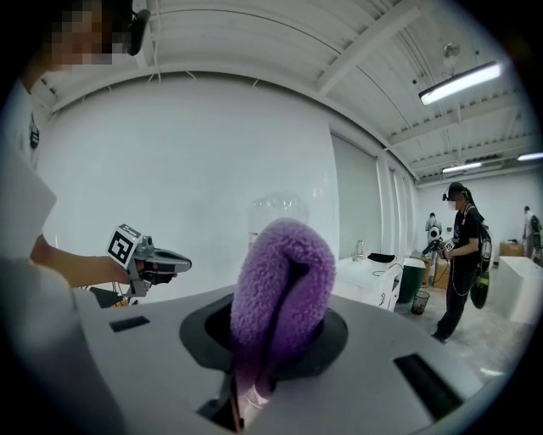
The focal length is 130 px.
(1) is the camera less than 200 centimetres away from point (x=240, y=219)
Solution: Yes.
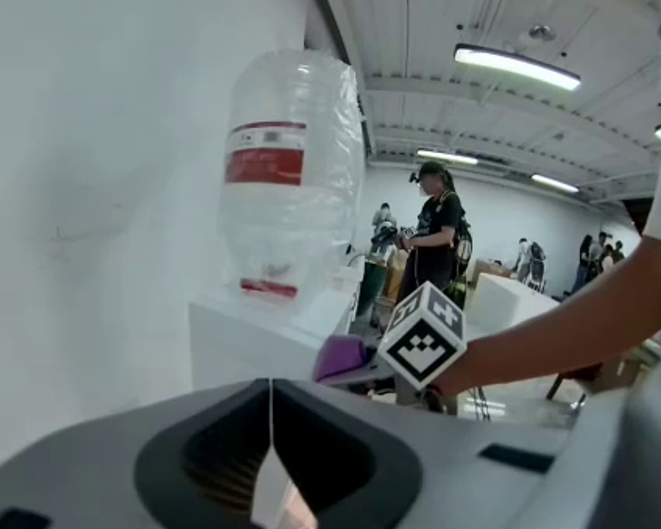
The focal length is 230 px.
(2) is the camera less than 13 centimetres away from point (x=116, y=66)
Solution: No.
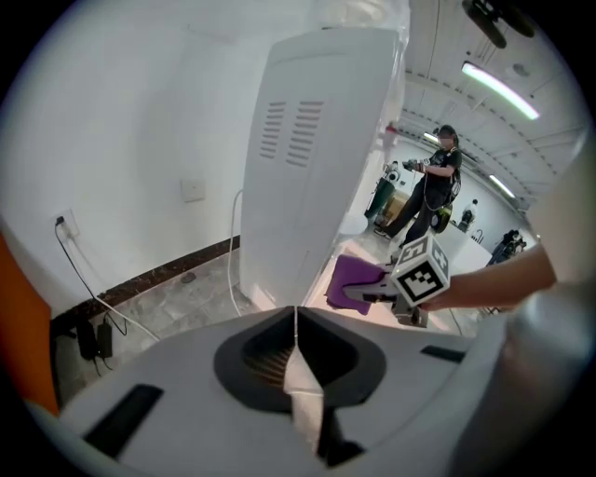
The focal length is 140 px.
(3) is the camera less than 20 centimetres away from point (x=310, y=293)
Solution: No.
